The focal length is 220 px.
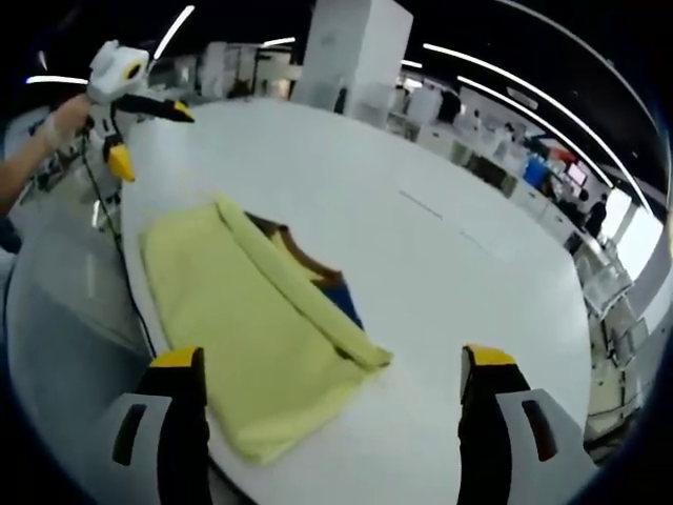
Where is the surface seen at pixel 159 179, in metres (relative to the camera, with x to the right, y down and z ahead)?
(-0.427, -0.179, 0.403)

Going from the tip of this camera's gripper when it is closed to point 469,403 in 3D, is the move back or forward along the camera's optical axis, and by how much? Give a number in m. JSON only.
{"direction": "back", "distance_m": 0.068}

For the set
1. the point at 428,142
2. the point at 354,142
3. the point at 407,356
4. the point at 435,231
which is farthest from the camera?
the point at 428,142

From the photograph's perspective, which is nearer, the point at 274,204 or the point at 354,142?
the point at 274,204

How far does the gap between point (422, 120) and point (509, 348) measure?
248.5cm

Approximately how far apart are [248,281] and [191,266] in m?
0.085

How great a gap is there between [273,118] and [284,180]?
0.700 m

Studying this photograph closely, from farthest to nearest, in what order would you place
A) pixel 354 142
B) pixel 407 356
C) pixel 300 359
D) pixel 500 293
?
pixel 354 142, pixel 500 293, pixel 407 356, pixel 300 359

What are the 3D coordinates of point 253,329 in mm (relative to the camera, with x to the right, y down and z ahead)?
(-84, 82, 216)

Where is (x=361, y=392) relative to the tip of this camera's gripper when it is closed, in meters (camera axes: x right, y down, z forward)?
(0.017, 0.085, 0.062)

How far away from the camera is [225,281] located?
0.251m

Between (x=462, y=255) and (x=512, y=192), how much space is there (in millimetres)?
2050

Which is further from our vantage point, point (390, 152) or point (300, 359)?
point (390, 152)

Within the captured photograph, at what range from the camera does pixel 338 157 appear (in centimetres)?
61.5

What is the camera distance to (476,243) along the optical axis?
16.89 inches

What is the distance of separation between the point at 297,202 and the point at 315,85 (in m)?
3.021

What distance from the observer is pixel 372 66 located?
6.994 ft

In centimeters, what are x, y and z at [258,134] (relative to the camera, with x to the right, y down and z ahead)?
(-27.1, -42.8, 69.5)

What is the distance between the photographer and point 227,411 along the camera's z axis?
14.4 centimetres

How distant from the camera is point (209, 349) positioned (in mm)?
185

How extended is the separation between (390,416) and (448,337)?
0.434 feet

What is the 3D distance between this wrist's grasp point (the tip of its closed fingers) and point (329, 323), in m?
0.106

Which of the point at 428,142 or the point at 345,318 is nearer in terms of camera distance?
the point at 345,318

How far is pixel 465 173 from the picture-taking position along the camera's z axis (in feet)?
2.741

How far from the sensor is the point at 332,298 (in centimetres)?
26.4

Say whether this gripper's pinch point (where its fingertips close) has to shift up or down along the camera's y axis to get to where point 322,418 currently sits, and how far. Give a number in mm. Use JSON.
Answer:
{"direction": "down", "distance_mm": 93}

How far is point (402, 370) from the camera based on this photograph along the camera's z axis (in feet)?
0.700
